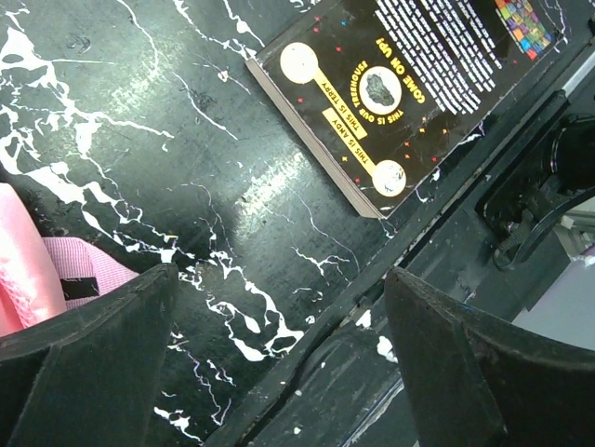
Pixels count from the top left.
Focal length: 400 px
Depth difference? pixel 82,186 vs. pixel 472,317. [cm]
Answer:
13 cm
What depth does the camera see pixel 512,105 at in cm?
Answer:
33 cm
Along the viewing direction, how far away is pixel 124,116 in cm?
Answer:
23 cm
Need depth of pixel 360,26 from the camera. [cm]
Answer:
25 cm
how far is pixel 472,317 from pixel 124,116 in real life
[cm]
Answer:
21 cm
